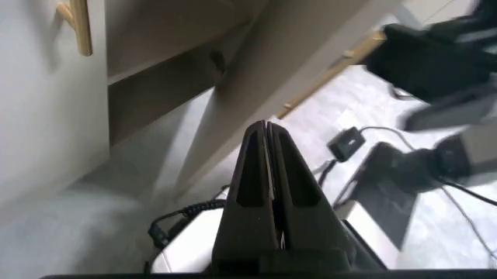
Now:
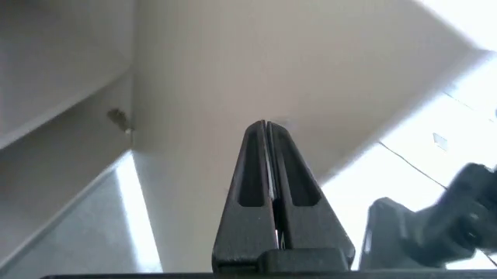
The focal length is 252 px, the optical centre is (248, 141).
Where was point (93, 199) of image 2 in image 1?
[178, 120]
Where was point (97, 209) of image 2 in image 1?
[180, 128]
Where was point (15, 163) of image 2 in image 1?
[140, 73]
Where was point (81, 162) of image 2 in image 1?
[184, 86]
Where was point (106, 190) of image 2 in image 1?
[189, 115]
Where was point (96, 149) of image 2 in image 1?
[196, 80]
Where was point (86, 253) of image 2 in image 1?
[168, 158]
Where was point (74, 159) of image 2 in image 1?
[180, 83]
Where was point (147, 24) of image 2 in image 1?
out of view
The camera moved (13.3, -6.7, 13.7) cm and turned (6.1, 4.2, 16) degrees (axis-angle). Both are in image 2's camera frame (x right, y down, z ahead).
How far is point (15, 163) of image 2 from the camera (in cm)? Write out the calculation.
In image 1: (140, 73)
Lens distortion: too large to triangulate
Depth by eye ≈ 54.1 cm
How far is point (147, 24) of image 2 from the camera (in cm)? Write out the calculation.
In image 1: out of view, so can't triangulate
Depth by eye ≈ 38.8 cm
